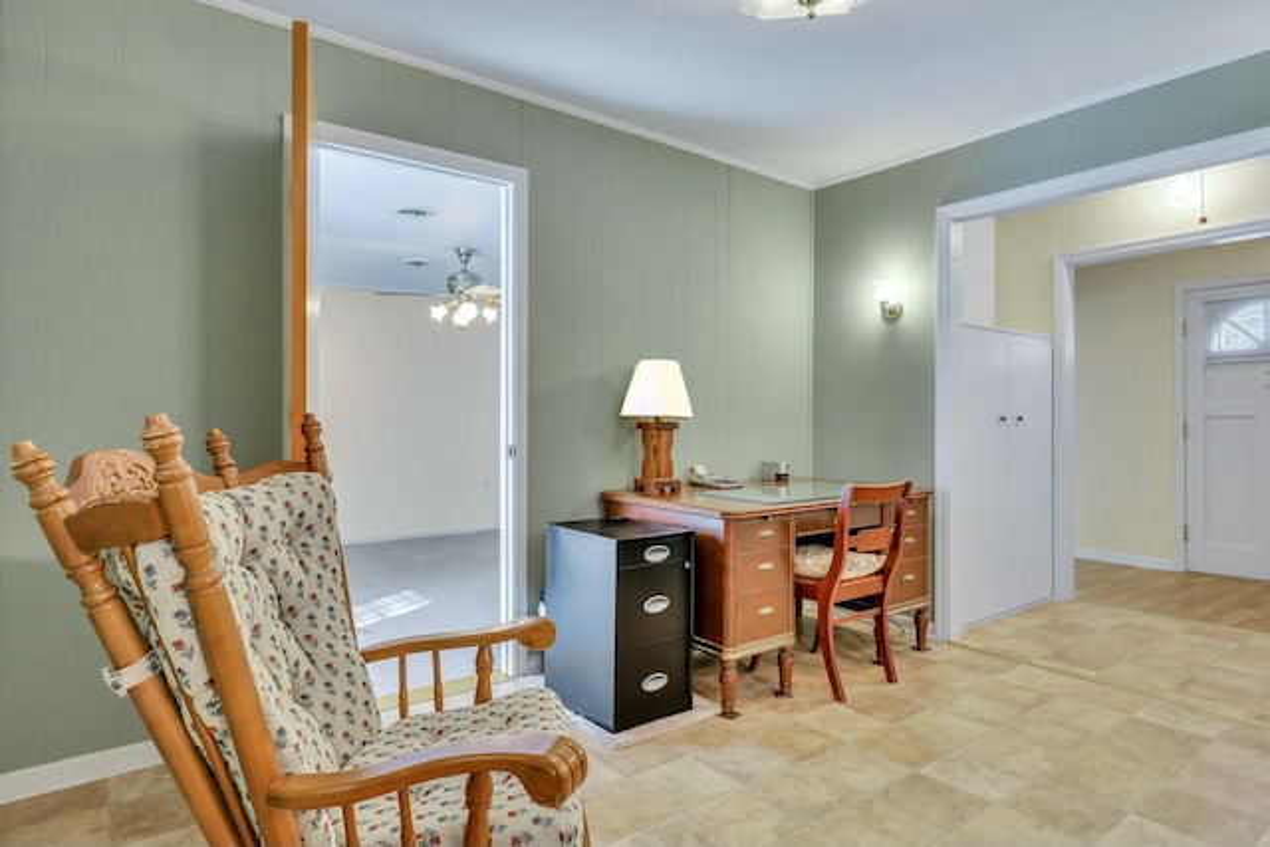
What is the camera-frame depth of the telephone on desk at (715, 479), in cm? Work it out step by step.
Opposite edges: (687, 472), (742, 486)
Actual span across the line of sight ≈ 29.5 cm
Span in the image = √((742 - 687)² + (486 - 472)²) = 57 px
Focal length ≈ 710 px
Distance = focal length × actual span / span in the image = 710 × 29.5 / 57 = 367.5 cm
